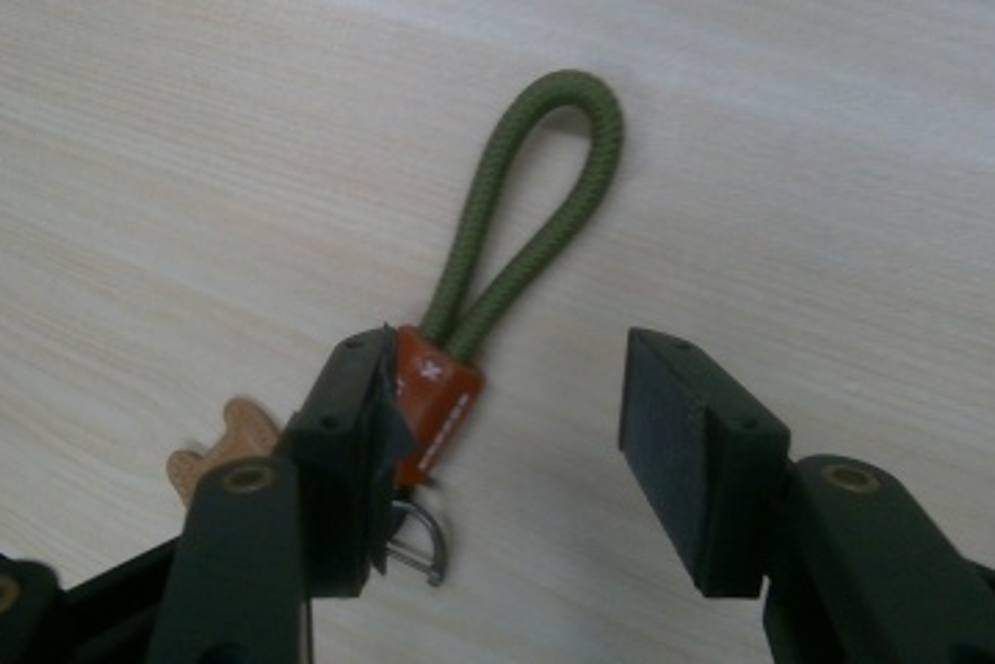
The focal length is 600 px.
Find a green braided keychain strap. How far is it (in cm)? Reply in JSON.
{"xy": [565, 89], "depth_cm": 12.1}
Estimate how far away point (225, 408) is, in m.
0.165
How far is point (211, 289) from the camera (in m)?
0.163
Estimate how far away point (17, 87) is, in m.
0.170
